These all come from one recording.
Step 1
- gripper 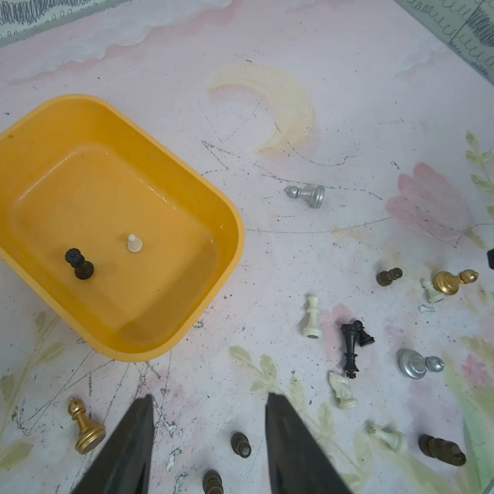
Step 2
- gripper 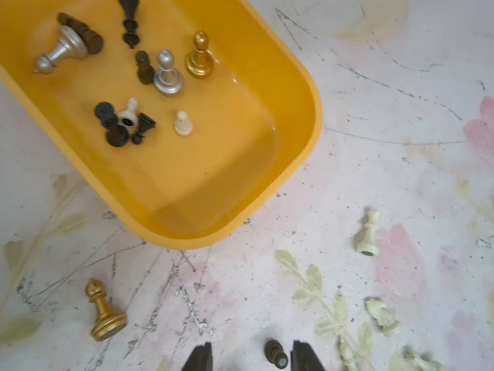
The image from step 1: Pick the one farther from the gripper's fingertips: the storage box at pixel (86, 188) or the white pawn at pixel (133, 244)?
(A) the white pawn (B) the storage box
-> B
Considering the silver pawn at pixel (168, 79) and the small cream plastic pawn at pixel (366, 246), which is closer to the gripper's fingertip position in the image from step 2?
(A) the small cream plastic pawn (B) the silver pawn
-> A
